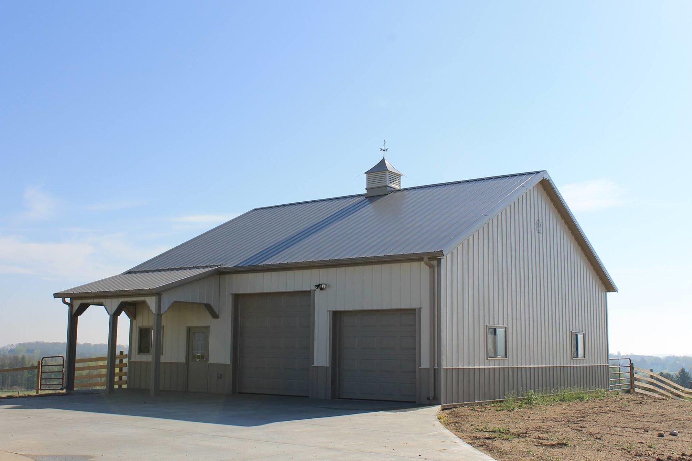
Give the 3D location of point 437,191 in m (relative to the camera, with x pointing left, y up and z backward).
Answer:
(-2.87, 1.24, -22.60)

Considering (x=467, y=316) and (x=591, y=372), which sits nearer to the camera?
(x=467, y=316)

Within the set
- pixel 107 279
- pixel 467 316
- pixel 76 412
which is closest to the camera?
pixel 76 412

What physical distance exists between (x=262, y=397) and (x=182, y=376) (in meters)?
3.47

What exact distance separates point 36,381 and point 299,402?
1029 cm

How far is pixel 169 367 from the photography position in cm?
2161

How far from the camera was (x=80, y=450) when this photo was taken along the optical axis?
31.9 ft

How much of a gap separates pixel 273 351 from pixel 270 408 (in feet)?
13.1

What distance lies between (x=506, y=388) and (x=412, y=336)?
139 inches

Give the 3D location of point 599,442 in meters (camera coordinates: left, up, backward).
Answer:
(-3.88, -3.25, -11.02)

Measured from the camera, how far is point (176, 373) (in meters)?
21.4

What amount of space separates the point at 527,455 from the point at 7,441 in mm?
7463

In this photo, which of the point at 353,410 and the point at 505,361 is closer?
the point at 353,410

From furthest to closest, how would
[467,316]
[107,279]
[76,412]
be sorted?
[107,279] → [467,316] → [76,412]

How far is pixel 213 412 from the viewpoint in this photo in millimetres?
14692

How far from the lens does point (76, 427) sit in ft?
39.9

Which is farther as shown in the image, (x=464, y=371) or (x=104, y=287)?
(x=104, y=287)

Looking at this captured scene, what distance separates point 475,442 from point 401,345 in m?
6.32

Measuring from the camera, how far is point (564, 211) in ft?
74.7

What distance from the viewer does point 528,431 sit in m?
12.1

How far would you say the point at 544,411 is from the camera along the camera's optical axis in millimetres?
16024

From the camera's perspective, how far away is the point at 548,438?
11.2 metres

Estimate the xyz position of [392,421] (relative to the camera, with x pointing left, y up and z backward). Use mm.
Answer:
(-846, -3477, -13103)
